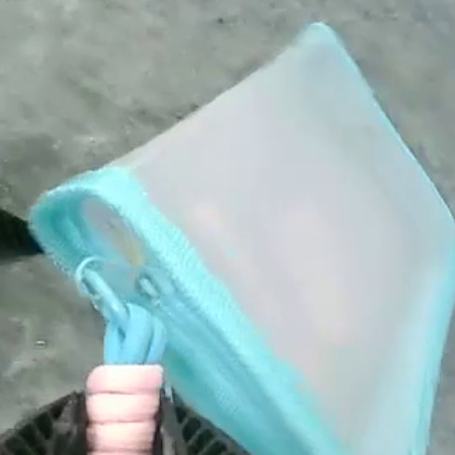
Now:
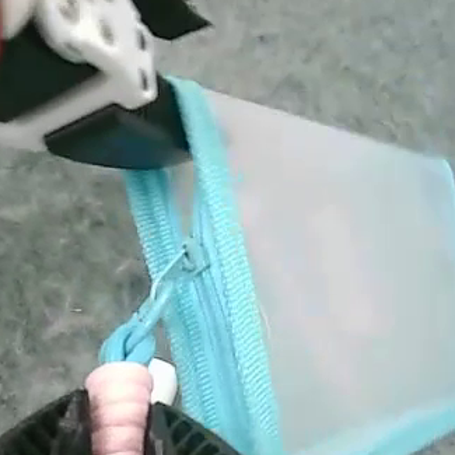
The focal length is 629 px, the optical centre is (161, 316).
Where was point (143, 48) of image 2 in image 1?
moved
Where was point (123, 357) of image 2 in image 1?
moved
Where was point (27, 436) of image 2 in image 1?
on the gripper
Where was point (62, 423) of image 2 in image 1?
on the gripper
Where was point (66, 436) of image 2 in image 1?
on the gripper
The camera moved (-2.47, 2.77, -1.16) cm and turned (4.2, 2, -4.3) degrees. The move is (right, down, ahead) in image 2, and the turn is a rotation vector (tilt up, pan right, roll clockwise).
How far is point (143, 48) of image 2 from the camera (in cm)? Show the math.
Match in image 1: it moved, so can't triangulate
Estimated depth ≈ 13.6 cm
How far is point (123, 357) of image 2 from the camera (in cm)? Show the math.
Match in image 1: it moved, so can't triangulate
Estimated depth ≈ 14.9 cm
